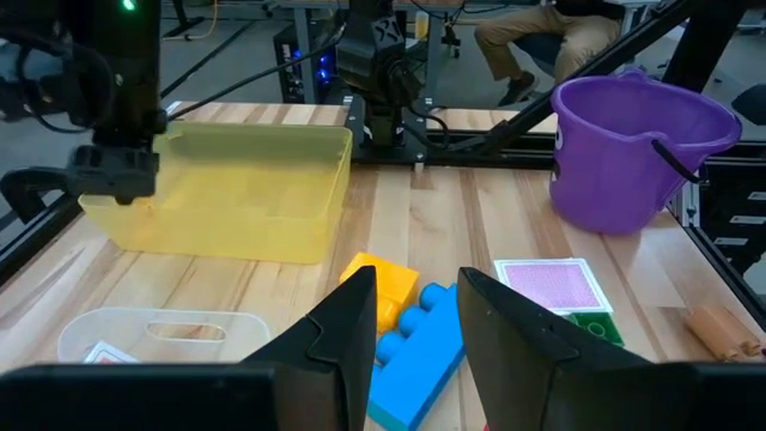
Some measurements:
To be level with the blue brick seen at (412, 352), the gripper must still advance 14.5 centimetres.
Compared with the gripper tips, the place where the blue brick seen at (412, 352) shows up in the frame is lower.
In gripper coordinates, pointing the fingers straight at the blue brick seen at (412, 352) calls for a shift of 1.0 centimetres right and 14.0 centimetres down.
